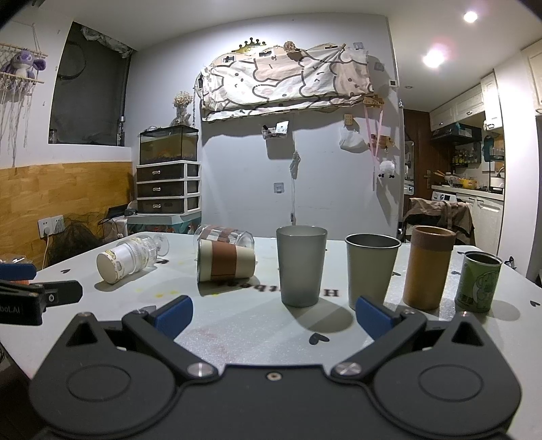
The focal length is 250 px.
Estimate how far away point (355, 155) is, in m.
1.199
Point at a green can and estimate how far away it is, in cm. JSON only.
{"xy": [480, 271], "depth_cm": 28.3}
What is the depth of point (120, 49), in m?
1.124
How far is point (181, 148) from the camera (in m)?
1.181
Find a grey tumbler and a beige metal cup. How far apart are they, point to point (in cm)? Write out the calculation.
Grey tumbler: pixel (300, 245), depth: about 33.5 cm
Beige metal cup: pixel (221, 260), depth: about 42.1 cm
Offset across the image: about 12.9 cm
Depth offset = 42.1 - 33.5 = 8.6 cm
Distance = sqrt(offset across the image^2 + depth offset^2) = sqrt(12.9^2 + 8.6^2) = 15.5 cm
